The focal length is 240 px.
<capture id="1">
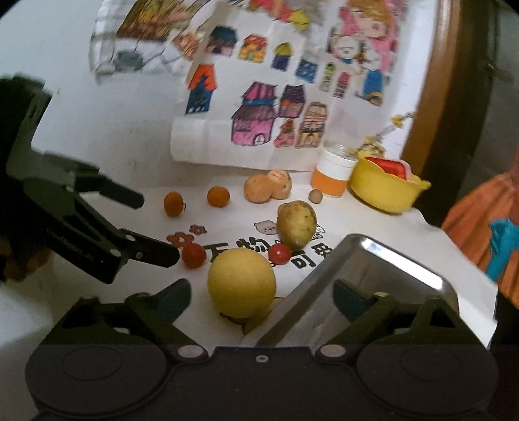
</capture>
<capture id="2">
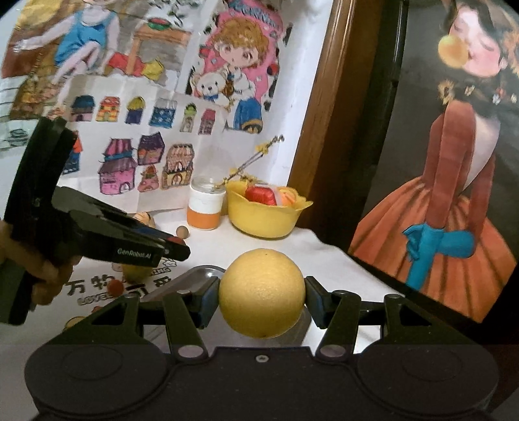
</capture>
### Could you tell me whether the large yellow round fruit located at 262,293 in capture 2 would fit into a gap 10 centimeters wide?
Yes

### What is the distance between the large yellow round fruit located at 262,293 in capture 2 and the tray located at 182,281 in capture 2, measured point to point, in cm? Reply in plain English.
My estimate is 27.2 centimeters.

